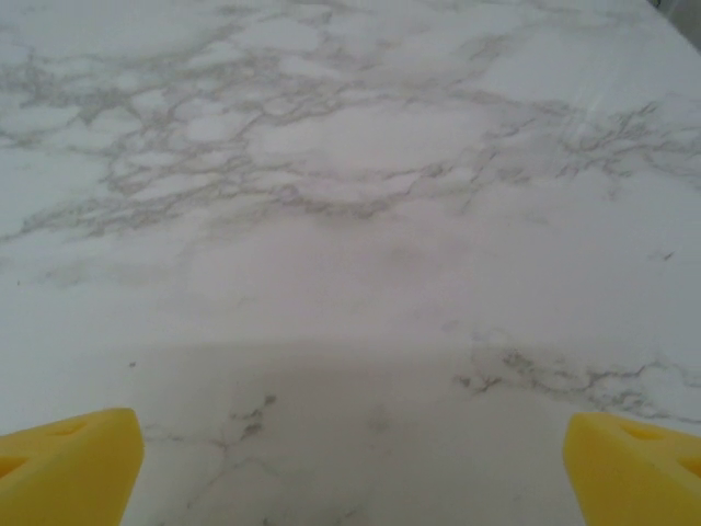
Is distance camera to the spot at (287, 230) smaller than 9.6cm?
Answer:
nope
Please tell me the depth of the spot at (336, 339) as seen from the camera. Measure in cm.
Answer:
15.6
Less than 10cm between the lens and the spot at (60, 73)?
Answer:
nope
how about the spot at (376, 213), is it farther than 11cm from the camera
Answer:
yep
